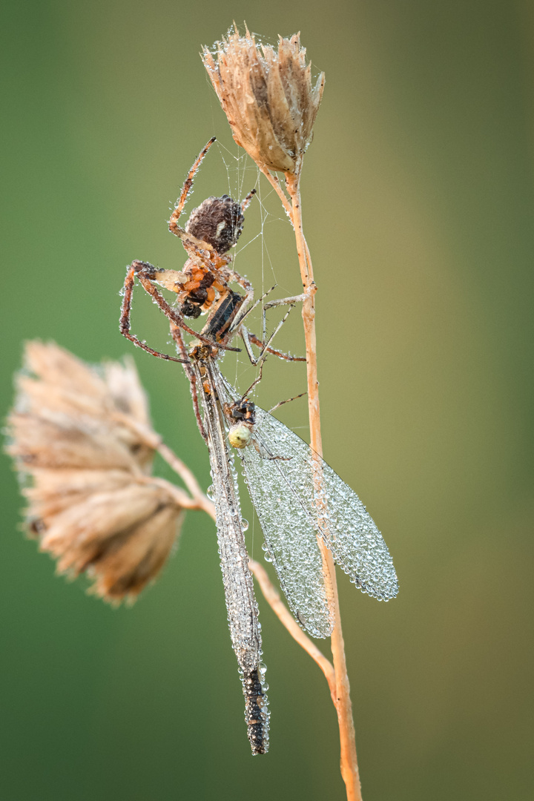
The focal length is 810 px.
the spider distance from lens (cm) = 6
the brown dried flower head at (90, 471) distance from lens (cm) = 6
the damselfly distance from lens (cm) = 6
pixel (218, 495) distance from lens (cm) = 6
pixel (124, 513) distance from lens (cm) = 6
